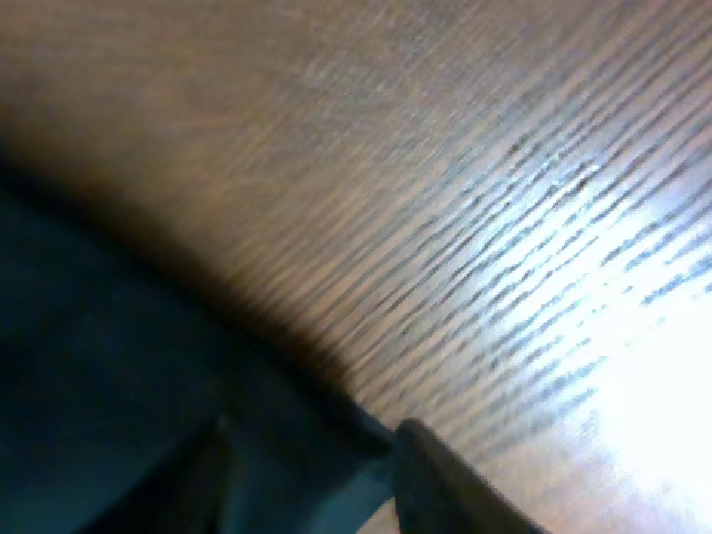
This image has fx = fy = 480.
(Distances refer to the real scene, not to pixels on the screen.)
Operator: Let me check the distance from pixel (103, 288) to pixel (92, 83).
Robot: 38 mm
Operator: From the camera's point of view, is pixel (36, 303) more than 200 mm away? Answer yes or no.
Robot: No
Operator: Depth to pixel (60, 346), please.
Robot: 92 mm
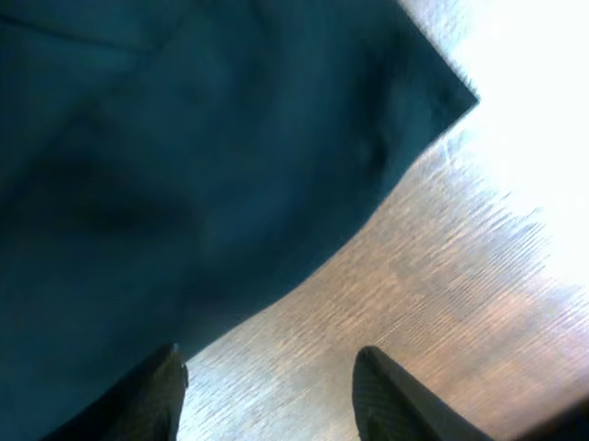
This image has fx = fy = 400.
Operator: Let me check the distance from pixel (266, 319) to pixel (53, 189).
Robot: 102 mm
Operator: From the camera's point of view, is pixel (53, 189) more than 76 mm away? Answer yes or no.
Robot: Yes
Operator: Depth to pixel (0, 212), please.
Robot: 145 mm
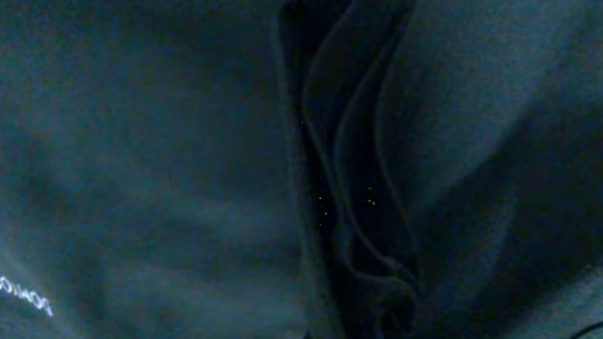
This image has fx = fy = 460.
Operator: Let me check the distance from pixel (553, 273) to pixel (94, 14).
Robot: 176 mm
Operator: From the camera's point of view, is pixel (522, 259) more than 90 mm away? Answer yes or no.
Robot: Yes
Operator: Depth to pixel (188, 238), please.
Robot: 167 mm
